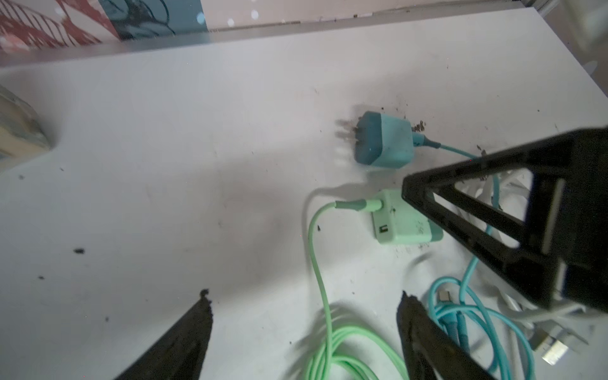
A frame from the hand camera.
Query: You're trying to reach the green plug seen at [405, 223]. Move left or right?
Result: right
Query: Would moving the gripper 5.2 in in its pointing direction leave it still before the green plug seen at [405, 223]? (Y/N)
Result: N
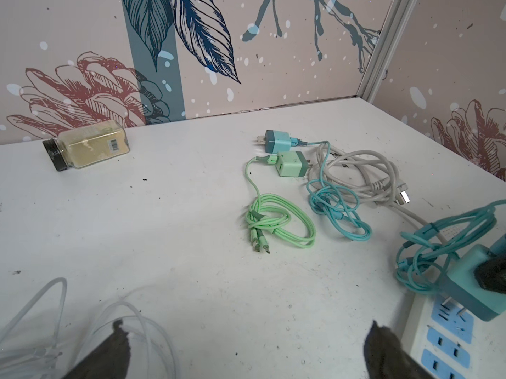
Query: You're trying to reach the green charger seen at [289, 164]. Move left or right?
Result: right
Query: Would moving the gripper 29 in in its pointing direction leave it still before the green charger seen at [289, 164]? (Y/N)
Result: N
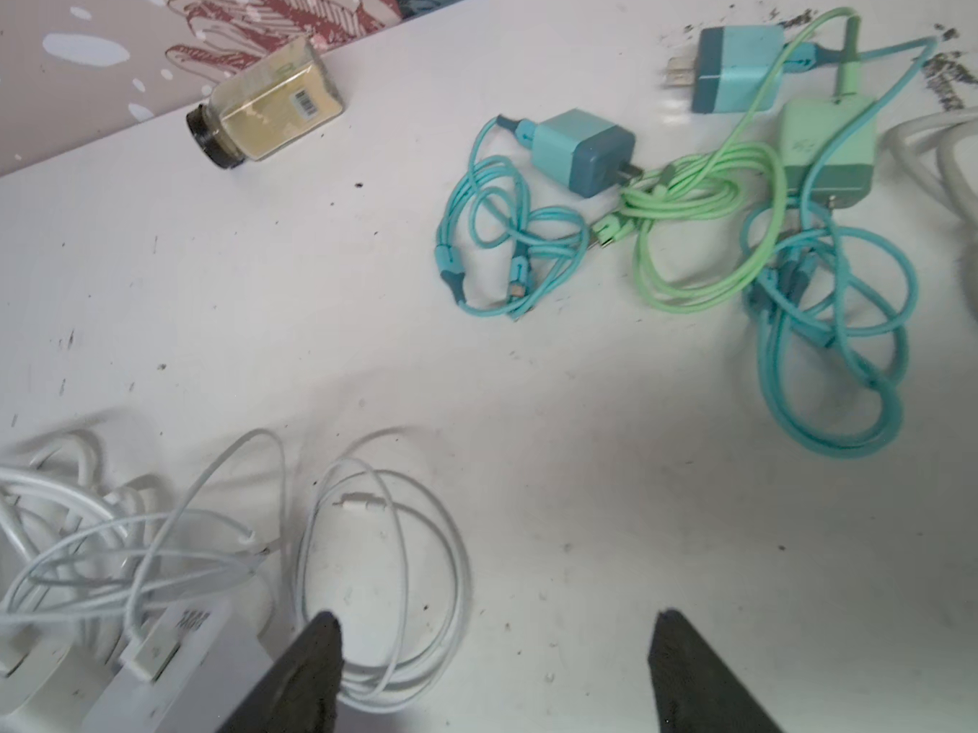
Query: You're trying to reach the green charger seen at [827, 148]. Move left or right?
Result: right
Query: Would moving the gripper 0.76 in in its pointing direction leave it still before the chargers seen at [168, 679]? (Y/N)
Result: Y
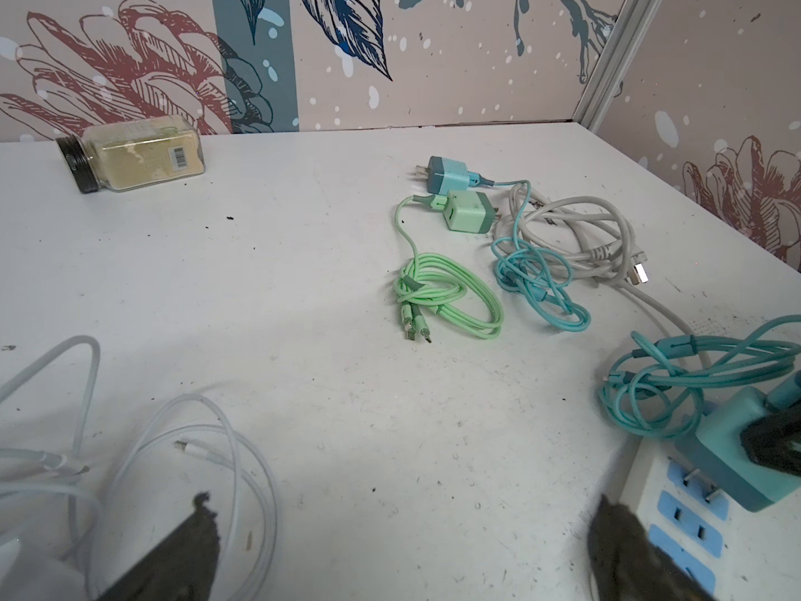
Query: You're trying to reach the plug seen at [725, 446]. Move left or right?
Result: right
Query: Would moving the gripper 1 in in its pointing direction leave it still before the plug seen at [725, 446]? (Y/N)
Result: Y
